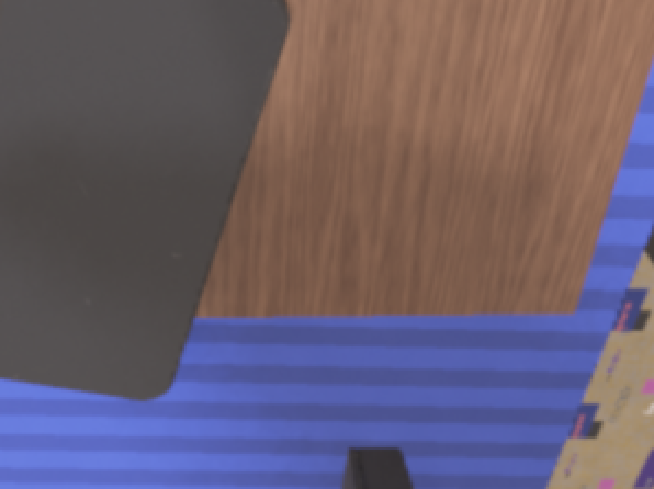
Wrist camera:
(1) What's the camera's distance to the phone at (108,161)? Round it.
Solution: Its depth is about 25 centimetres.
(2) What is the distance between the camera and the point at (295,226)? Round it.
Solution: It's about 29 centimetres away.
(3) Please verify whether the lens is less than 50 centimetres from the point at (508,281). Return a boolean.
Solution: true
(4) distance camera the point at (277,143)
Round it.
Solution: That's 27 centimetres.
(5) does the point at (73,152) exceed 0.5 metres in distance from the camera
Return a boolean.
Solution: false
